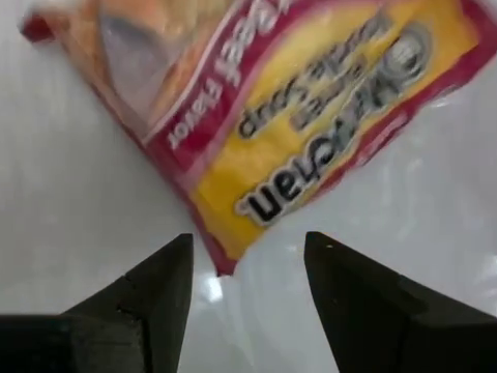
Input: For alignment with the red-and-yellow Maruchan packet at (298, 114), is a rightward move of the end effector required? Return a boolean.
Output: True
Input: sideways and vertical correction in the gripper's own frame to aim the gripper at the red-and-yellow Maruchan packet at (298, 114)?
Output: It's 16 millimetres right and 40 millimetres up in the gripper's frame.
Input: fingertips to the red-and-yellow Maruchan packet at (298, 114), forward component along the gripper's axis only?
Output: The red-and-yellow Maruchan packet at (298, 114): 14 millimetres.
